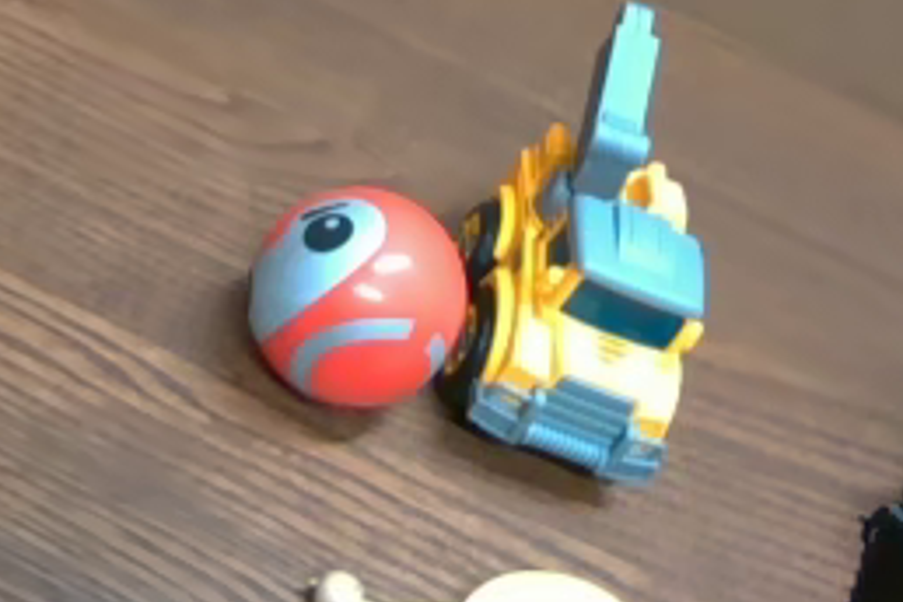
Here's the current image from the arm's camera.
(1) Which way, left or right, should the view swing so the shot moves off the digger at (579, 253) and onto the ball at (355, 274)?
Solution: left
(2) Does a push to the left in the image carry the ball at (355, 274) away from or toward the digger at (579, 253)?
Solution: away from
